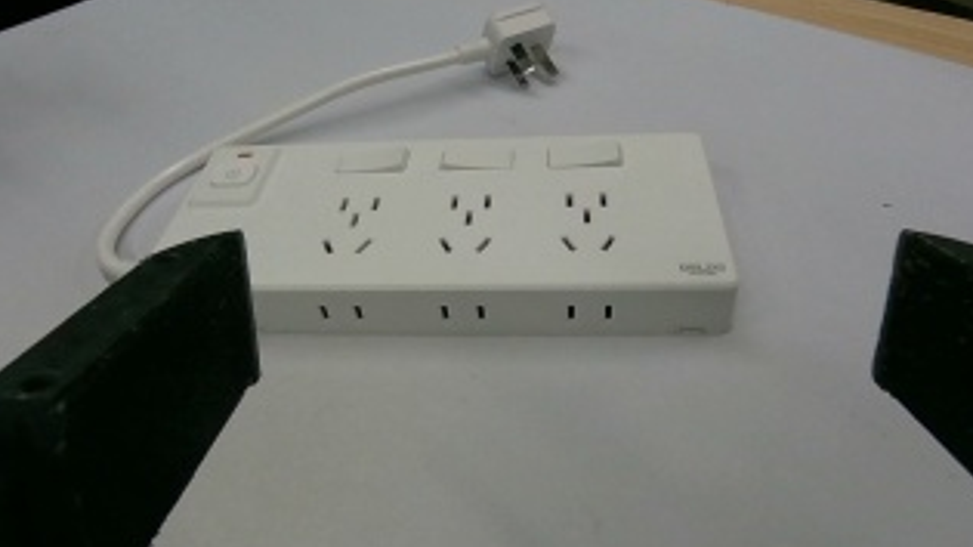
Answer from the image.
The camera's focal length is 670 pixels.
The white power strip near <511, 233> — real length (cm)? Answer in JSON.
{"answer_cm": 20.9}
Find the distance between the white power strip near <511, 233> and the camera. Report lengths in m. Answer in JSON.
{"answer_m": 0.242}
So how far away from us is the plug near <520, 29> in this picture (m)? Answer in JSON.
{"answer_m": 0.346}
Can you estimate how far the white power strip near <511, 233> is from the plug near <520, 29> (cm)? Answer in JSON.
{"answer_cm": 14.5}
